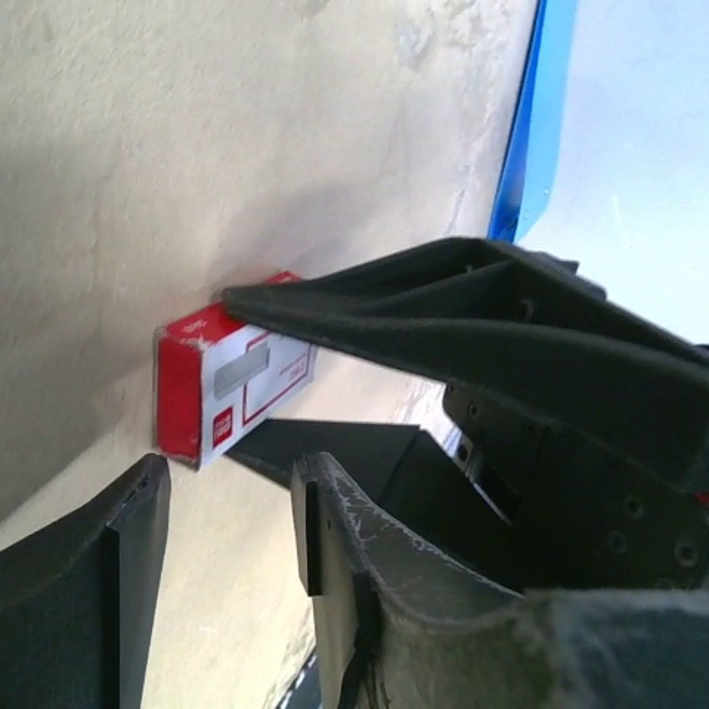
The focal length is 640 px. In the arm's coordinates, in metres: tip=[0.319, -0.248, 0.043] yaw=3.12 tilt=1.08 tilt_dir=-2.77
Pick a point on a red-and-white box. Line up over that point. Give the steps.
Red-and-white box: pixel (231, 368)
Where the gripper would land: (125, 425)
Offset right in the picture ≈ 0.027 m
Offset up in the picture ≈ 0.009 m
Picture right, in the arm's axes = (cos(yaw), sin(yaw)) = (cos(3.12), sin(3.12)) = (-1.000, 0.022)
Picture up, in the arm's axes = (-sin(yaw), cos(yaw)) = (-0.022, -1.000)
Move = offset right × picture right + offset up × picture up = 0.027 × (-1.000, 0.022) + 0.009 × (-0.022, -1.000) = (-0.027, -0.008) m
Target = tip + move = (0.319, -0.248) + (-0.027, -0.008) = (0.292, -0.256) m
Length of the move = √((-0.027)² + (-0.008)²) = 0.028 m
Already lined up (within 0.02 m)? 0.028 ≥ 0.02, so no
